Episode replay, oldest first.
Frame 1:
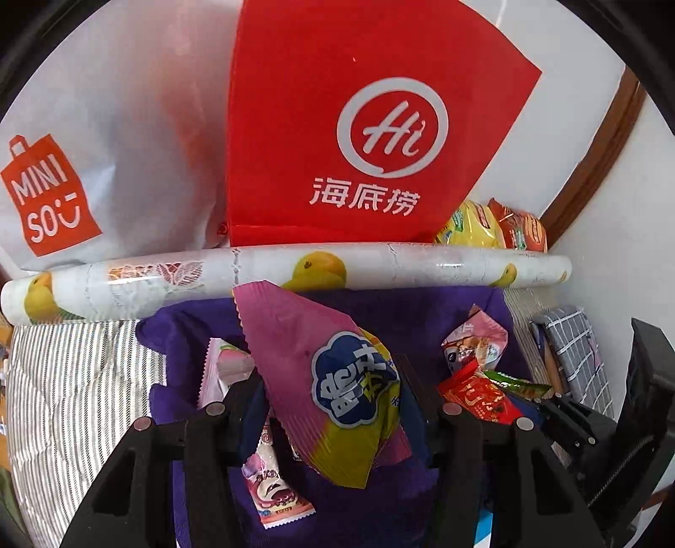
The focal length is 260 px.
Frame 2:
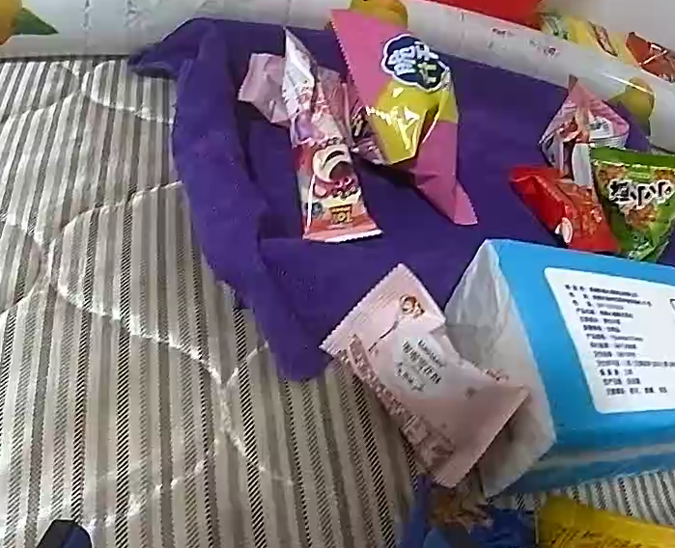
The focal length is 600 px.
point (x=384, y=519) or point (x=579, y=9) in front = point (x=384, y=519)
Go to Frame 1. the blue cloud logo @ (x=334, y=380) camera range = 0.095 metres
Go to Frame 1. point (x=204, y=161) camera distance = 0.170 metres
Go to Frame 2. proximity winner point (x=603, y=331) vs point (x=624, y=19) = point (x=603, y=331)
